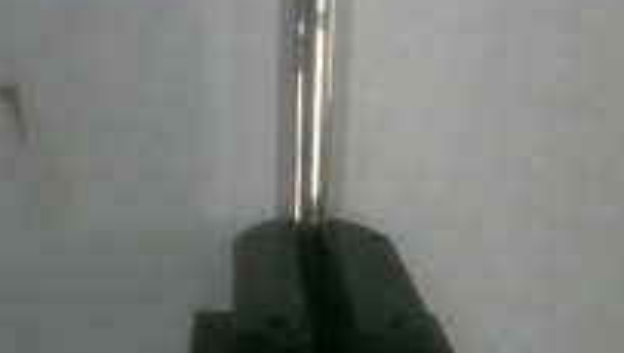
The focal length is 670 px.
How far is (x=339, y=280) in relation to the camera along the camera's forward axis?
80 mm

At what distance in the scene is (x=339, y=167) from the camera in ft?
0.348

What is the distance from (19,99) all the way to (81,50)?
13 mm

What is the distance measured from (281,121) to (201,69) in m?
0.015

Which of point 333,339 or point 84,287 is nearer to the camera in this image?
point 333,339

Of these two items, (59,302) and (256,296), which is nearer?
(256,296)

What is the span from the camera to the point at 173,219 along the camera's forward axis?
107 mm

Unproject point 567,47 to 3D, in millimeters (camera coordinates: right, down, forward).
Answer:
(39, -20, 110)

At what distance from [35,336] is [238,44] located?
0.059 meters

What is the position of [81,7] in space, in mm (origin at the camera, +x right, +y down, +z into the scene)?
(-36, -26, 102)

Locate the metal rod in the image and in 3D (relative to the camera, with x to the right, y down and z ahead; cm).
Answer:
[315,47], at (0.0, -2.0, 10.6)

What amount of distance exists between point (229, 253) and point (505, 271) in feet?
0.151

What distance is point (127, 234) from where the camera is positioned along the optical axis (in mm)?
106

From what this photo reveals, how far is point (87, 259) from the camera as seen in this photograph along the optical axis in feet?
0.348

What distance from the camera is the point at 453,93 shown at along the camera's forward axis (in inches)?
4.30

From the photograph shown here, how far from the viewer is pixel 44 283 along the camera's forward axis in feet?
0.347

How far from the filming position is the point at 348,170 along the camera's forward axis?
0.107 meters

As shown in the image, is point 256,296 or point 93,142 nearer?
point 256,296
